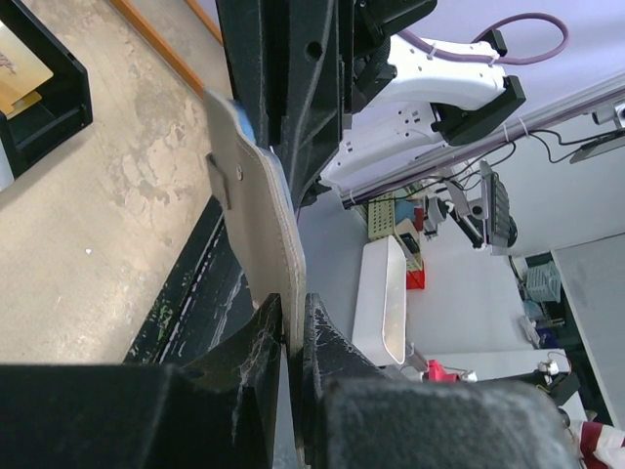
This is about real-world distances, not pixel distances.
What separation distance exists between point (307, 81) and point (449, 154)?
0.78m

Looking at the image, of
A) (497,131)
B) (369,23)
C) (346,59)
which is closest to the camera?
(346,59)

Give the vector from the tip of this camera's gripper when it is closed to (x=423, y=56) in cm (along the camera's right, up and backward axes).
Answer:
(11.3, 20.4, -22.4)

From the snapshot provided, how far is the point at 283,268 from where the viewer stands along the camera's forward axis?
122mm

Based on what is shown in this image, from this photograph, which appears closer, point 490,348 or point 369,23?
point 369,23

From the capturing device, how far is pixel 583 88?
76.0 cm

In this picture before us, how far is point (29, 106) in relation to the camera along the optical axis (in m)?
0.40

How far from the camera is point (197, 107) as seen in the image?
64.8 cm

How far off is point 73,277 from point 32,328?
0.06 m

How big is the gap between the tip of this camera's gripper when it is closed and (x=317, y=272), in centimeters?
65.8

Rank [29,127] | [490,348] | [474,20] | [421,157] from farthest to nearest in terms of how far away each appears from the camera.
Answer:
1. [490,348]
2. [421,157]
3. [474,20]
4. [29,127]

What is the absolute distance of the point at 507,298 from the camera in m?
2.92

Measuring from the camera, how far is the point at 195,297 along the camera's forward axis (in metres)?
0.52

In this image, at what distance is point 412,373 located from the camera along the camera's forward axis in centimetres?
104.8

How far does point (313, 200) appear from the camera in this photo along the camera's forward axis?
621 mm

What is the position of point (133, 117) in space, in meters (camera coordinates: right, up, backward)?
(-0.257, 0.168, -0.527)

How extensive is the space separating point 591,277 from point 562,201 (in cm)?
63.4

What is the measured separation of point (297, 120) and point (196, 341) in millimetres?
403

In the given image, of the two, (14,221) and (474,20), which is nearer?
(14,221)

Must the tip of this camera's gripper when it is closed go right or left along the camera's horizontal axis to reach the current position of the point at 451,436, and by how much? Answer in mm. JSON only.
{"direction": "right", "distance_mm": 19}

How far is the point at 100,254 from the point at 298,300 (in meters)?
0.40

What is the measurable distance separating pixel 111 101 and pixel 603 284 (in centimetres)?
333.4

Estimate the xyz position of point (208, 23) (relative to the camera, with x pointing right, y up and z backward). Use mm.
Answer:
(-210, 411, -725)

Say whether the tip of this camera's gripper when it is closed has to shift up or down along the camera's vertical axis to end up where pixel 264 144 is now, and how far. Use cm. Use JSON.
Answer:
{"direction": "up", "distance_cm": 6.9}

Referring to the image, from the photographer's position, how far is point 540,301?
2.90 m

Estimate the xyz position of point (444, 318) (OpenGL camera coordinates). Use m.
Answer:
(1.051, -0.660, -3.126)
